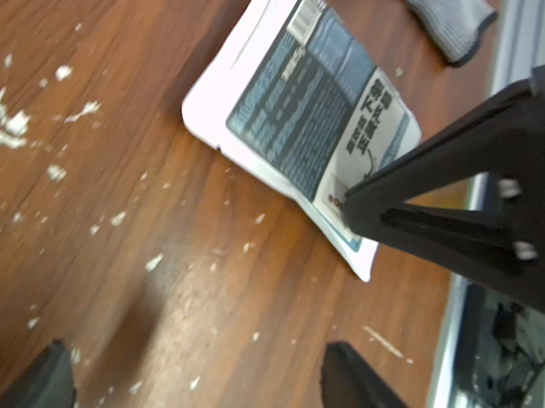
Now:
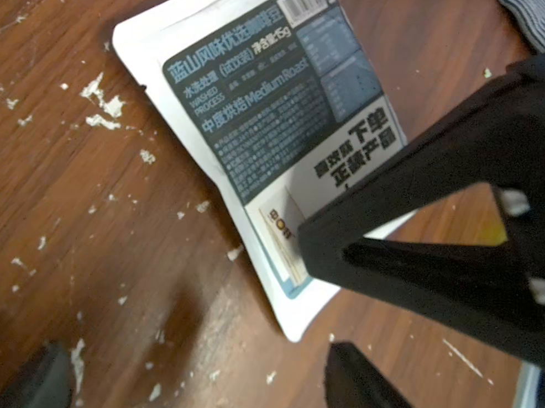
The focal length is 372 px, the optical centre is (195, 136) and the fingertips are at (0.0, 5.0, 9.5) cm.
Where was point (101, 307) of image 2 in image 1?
[9, 332]
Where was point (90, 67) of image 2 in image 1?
out of view
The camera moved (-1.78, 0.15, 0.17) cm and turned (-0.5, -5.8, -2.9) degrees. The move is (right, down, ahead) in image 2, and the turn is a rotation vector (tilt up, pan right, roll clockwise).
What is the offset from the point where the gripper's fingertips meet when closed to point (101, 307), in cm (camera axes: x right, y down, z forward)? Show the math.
Same point in image 1: (9, 332)
Lens distortion: small
With the camera's turn undone = (9, 332) rotated by (0.5, 5.8, 2.9) degrees = (46, 311)
Shift in x = 46 - 101 = -55 px
Pixels from centre = 46 - 195 = -149 px
Depth = (focal length × move right - pixels from centre × move ahead) / shift = (372 × (-1.78) - (-149) × 0.17) / (-55) = (-662.16 - (-25.33)) / (-55) = -636.83 / (-55) = 11.6 cm
Right of the camera ≈ -2.9 cm
Down from the camera ≈ 5.0 cm
From the fingertips = (right, down, depth) - fingertips = (-2.9, 5.0, 11.6) - (0.0, 5.0, 9.5) = (-2.9, 0.0, 2.1) cm
Between the fingers? no
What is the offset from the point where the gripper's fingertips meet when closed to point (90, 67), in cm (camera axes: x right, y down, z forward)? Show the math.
Same point in image 1: out of view, so can't triangulate
Depth by eye ≈ 12.6 cm
Right of the camera = (x - centre x) × depth / focal length = (90 - 195) × 12.6 / 372 = -3.6 cm
Down from the camera = (y - centre y) × depth / focal length = (67 - 136) × 12.6 / 372 = -2.3 cm
From the fingertips = (right, down, depth) - fingertips = (-3.6, -2.3, 12.6) - (0.0, 5.0, 9.5) = (-3.6, -7.3, 3.1) cm
Between the fingers? no
